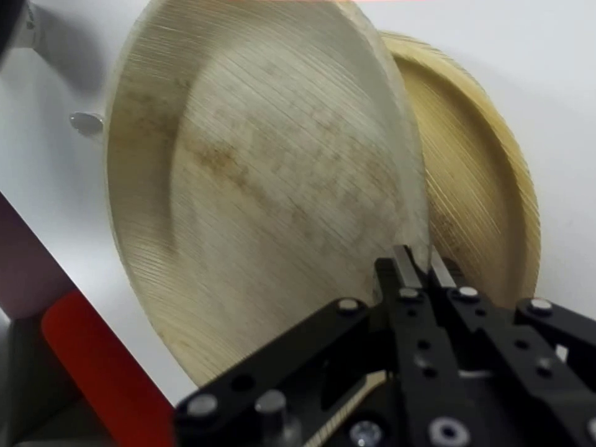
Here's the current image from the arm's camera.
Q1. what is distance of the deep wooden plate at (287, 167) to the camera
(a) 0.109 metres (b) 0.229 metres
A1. b

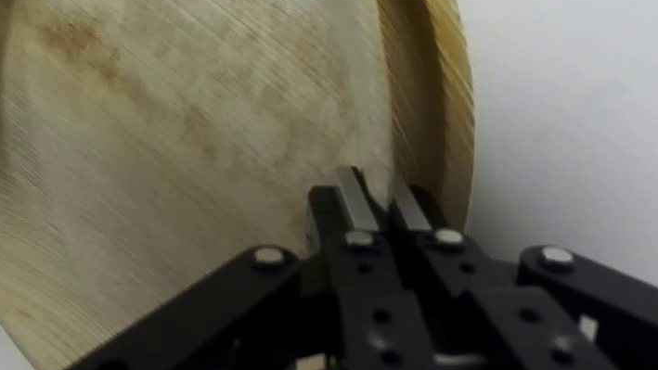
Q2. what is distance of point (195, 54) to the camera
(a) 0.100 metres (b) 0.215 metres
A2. b

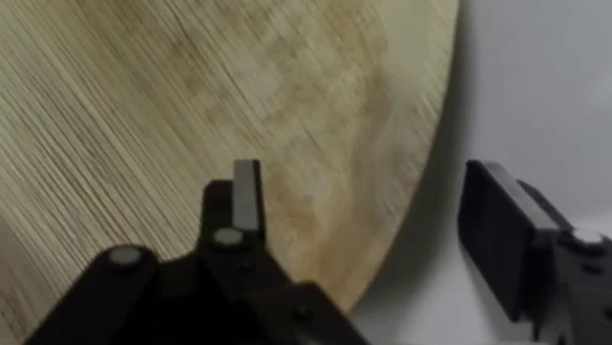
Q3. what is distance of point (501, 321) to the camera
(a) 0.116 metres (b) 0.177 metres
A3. b

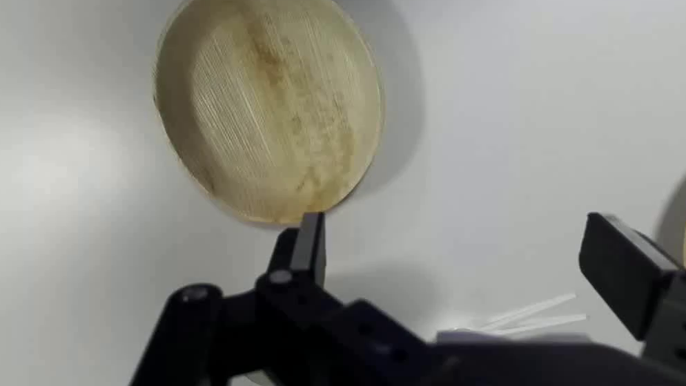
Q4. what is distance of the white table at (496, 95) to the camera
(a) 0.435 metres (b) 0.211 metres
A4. a

